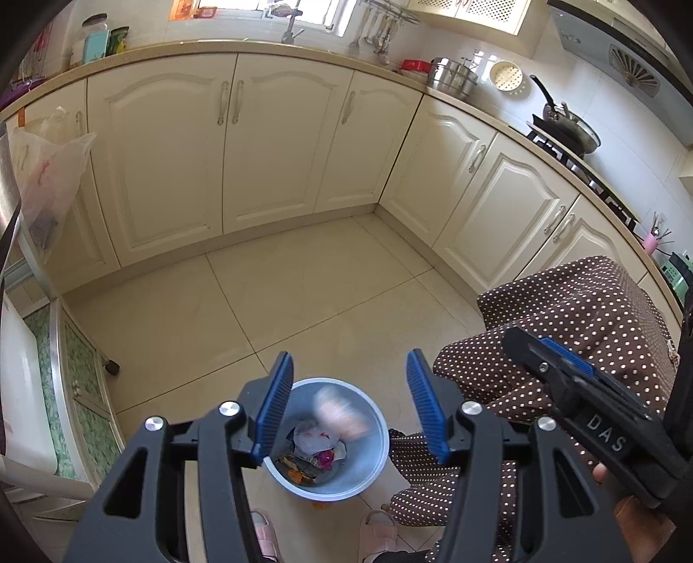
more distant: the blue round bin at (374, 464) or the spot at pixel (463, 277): The spot at pixel (463, 277).
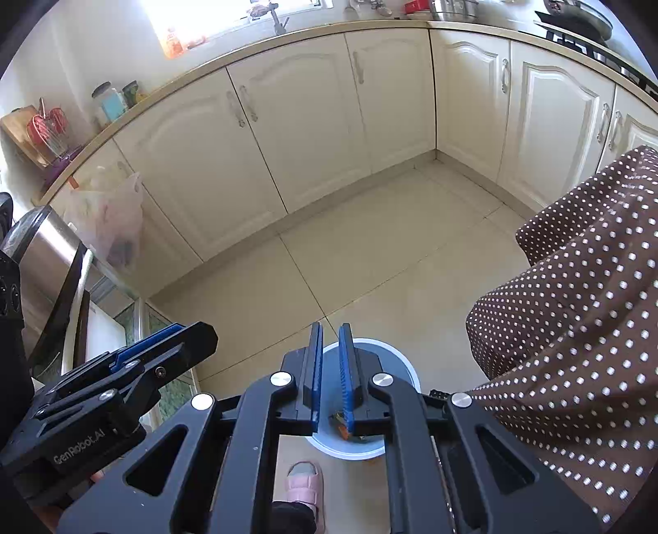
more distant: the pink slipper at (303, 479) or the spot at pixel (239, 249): The spot at pixel (239, 249).
